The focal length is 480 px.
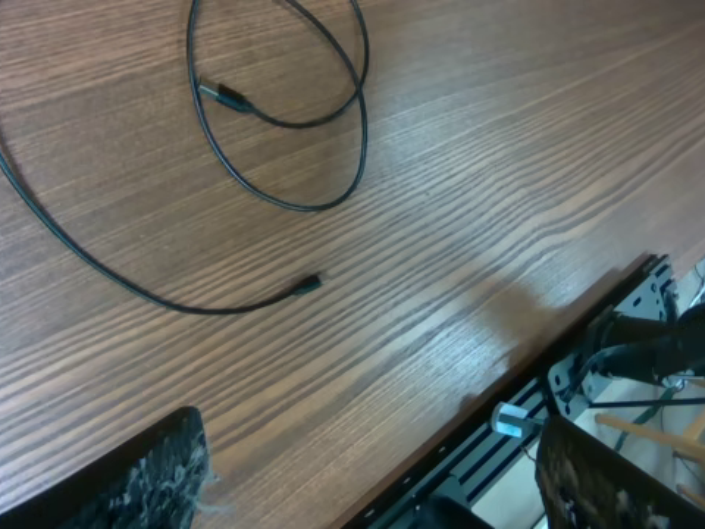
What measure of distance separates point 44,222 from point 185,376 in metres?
0.123

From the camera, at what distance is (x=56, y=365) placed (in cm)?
28.1

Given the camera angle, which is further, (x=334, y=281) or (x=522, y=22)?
(x=522, y=22)

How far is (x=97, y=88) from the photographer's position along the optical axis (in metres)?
0.287

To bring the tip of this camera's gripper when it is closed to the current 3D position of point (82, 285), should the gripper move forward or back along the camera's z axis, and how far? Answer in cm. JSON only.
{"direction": "forward", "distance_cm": 19.1}

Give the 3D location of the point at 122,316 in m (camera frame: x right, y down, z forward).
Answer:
(-0.139, 0.032, 0.296)

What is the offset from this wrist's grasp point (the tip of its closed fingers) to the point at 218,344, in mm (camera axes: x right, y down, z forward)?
(-93, 19, 228)

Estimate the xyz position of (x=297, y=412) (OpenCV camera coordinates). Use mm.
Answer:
(-40, 108, 350)

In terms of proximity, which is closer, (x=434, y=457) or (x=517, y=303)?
(x=434, y=457)

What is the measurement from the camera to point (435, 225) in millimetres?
402

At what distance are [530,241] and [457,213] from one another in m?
0.095

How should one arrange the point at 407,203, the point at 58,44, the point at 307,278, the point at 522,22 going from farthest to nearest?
the point at 522,22 → the point at 407,203 → the point at 307,278 → the point at 58,44

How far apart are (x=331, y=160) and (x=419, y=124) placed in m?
0.088

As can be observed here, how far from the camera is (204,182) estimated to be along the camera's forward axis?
12.43 inches

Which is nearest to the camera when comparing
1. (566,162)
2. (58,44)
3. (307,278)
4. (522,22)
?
(58,44)

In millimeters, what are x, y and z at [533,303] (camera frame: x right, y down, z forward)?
(179, 38, 460)

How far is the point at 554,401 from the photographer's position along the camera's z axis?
444 millimetres

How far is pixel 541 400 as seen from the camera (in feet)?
1.458

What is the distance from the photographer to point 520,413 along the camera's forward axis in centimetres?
42.2

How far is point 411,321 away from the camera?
1.292 ft

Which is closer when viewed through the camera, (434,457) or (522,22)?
(434,457)

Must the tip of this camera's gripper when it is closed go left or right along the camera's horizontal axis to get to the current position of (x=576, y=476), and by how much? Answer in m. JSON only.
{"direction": "right", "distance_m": 0.033}

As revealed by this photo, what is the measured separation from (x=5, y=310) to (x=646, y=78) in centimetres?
64.6

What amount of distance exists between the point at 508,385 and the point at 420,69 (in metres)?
0.297

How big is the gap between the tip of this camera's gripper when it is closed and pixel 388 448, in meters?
0.316

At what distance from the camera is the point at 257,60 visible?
1.080 feet

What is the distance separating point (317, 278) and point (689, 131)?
0.542 m
